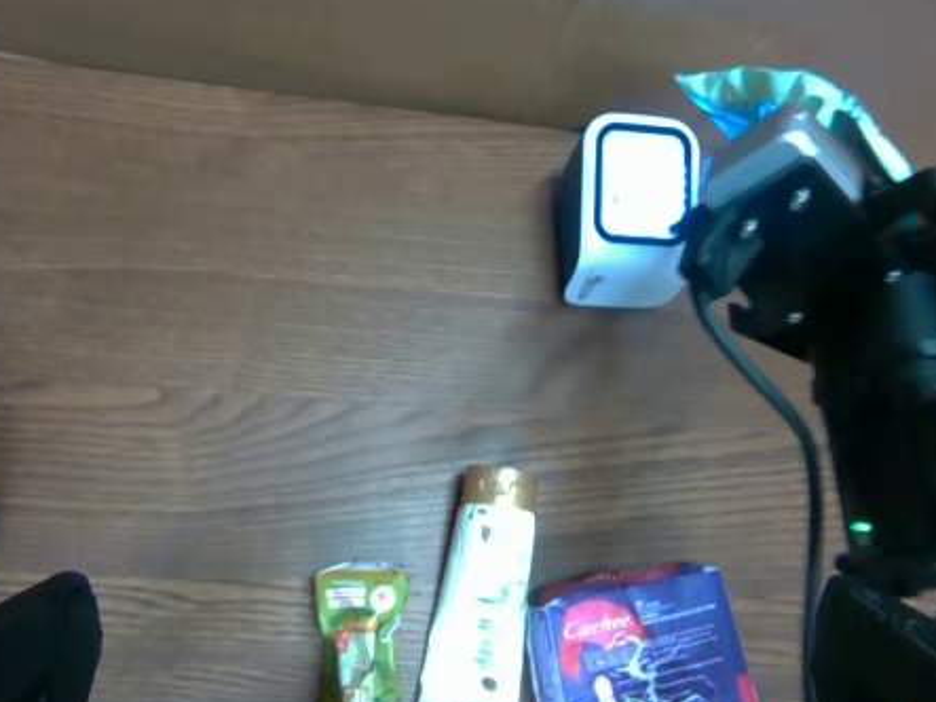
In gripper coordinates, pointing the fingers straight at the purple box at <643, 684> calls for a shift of 114 mm to the right and 266 mm down.
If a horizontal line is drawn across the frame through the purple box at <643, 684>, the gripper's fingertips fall above it.
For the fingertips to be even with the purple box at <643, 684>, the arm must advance 206 mm.
